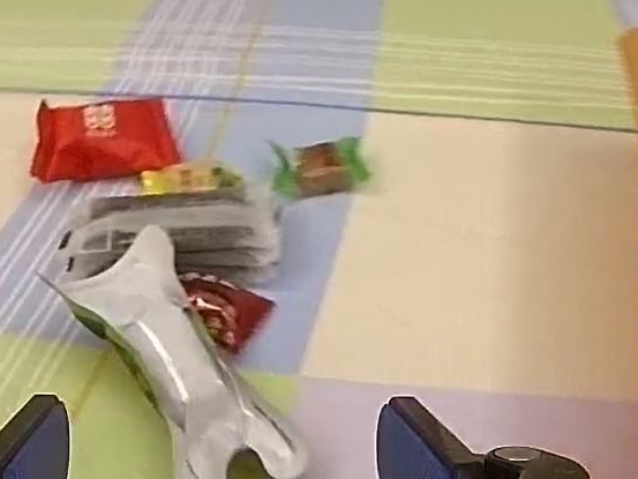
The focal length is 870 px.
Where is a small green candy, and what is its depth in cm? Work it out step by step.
Position in the image: (319, 166)
Edge pixels: (273, 173), (367, 163)
Span in pixels = sqrt((367 - 273)^2 + (173 - 163)^2) = 95 px
Physical span: about 4.2 cm
Depth = focal length * physical span / span in pixels = 870 * 4.2 / 95 = 38.5 cm
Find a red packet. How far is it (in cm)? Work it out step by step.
Position in the image: (99, 135)
Edge pixels: (35, 142), (176, 138)
Span in pixels = sqrt((176 - 35)^2 + (142 - 138)^2) = 141 px
Physical span: about 6.6 cm
Depth = focal length * physical span / span in pixels = 870 * 6.6 / 141 = 40.7 cm
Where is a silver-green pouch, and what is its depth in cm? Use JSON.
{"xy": [190, 373], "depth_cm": 27.4}
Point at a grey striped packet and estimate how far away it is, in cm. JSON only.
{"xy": [178, 223], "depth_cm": 33.9}
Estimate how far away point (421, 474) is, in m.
0.108
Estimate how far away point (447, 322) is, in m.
0.314
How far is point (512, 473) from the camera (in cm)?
9.3
